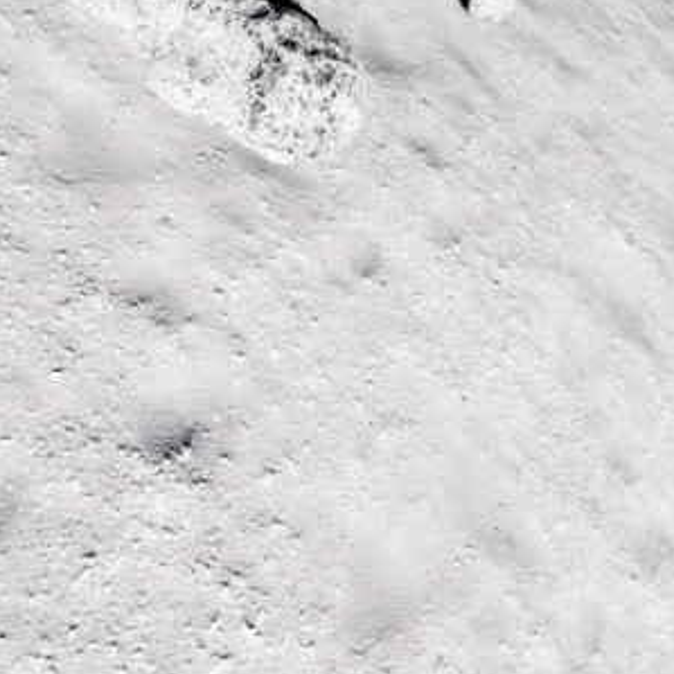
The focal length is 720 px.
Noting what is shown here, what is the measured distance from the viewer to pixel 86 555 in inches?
165

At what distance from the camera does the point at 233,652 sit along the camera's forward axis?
4.63 metres

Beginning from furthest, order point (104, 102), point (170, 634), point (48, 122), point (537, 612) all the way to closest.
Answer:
point (537, 612), point (104, 102), point (48, 122), point (170, 634)

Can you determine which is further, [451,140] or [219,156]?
[451,140]

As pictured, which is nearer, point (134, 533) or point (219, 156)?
point (134, 533)

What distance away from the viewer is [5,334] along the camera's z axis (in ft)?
14.4

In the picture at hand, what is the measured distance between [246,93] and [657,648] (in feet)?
22.5

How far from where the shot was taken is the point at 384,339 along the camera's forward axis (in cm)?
686

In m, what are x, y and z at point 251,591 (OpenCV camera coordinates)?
(-0.61, 1.77, 4.90)

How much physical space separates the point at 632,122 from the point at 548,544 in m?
7.77

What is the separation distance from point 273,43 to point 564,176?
528 cm

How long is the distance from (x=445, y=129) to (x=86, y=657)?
7.08 meters

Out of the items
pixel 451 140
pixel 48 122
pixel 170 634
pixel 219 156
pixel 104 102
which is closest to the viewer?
pixel 170 634

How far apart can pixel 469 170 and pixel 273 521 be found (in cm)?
532

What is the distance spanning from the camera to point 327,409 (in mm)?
6070

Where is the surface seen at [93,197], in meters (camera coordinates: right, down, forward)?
(-1.87, -1.07, 5.31)

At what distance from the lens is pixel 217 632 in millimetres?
4605

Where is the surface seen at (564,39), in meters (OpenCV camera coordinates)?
(3.31, -4.50, 11.99)

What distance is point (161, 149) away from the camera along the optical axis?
597 centimetres

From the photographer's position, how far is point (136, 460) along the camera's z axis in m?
4.68

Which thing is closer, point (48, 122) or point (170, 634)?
point (170, 634)

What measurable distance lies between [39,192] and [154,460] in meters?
2.12

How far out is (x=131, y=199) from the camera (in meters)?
5.55
